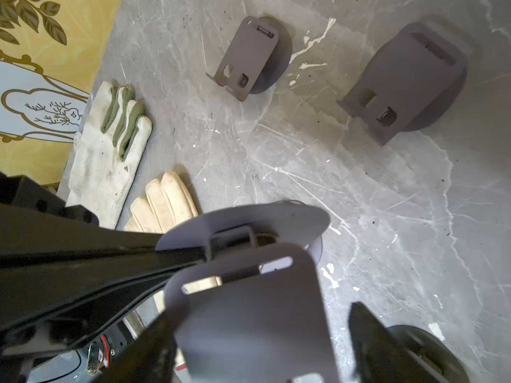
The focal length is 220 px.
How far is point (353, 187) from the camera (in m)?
0.23
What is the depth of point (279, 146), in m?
0.26
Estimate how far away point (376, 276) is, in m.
0.22
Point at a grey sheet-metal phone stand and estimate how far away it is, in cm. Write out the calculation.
Location: (407, 87)
Edge pixels: (375, 54), (439, 116)
Size in the image = √((439 − 375)² + (116 − 54)²) = 89 px
Physical size ≈ 7.9 cm
Distance = focal length × physical size / size in the image = 220 × 7.9 / 89 = 19.5 cm
